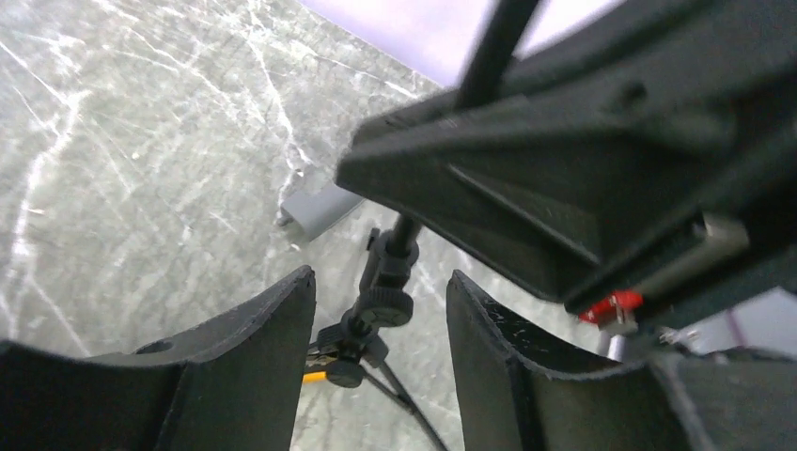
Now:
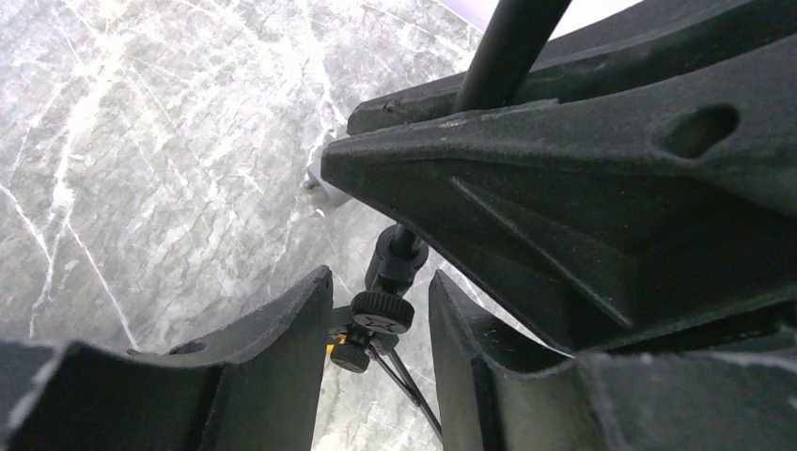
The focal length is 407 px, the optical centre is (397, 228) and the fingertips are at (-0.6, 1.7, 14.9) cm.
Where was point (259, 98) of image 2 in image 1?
[226, 144]
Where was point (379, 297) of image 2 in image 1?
[383, 291]
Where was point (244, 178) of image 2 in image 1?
[218, 220]
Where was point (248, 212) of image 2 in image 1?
[224, 253]
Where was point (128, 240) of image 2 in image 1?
[99, 290]
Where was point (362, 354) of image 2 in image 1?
[355, 367]
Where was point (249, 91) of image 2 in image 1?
[215, 138]
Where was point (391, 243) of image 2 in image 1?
[387, 245]
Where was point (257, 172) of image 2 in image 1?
[230, 213]
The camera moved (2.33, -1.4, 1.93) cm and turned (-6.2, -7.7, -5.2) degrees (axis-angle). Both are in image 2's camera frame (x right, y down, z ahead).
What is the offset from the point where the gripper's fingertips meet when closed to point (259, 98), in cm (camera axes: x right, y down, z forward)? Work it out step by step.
Same point in image 1: (226, 144)
Lens distortion: small
Corrected for the turn = (226, 144) rotated by (6.2, 7.7, 5.2) degrees = (293, 89)
Parallax in x = 293 - 259 = 34 px
Pixels from centre = 293 - 397 = -104 px
Depth = (focal length * move right - pixels from centre * move ahead) / parallax = (407 * 2.33 - (-104) * 1.93) / 34 = (948.31 - (-200.72)) / 34 = 1149.03 / 34 = 33.8 cm
Right of the camera = (x - centre x) * depth / focal length = (259 - 397) * 33.8 / 407 = -11.5 cm
Down from the camera = (y - centre y) * depth / focal length = (98 - 228) * 33.8 / 407 = -10.8 cm
From the fingertips = (right, down, depth) - fingertips = (-11.5, -10.8, 33.8) - (-0.6, 1.7, 14.9) = (-10.9, -12.5, 18.9) cm
Between the fingers? no
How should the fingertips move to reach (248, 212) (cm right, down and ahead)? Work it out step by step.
Same point in image 1: (224, 253)
Lens distortion: small
Corrected for the turn = (224, 253) rotated by (6.2, 7.7, 5.2) degrees = (286, 196)
Parallax in x = 286 - 248 = 38 px
Pixels from centre = 286 - 397 = -111 px
Depth = (focal length * move right - pixels from centre * move ahead) / parallax = (407 * 2.33 - (-111) * 1.93) / 38 = (948.31 - (-214.23)) / 38 = 1162.54 / 38 = 30.6 cm
Right of the camera = (x - centre x) * depth / focal length = (248 - 397) * 30.6 / 407 = -11.2 cm
Down from the camera = (y - centre y) * depth / focal length = (212 - 228) * 30.6 / 407 = -1.2 cm
From the fingertips = (right, down, depth) - fingertips = (-11.2, -1.2, 30.6) - (-0.6, 1.7, 14.9) = (-10.6, -2.9, 15.7) cm
Between the fingers? no
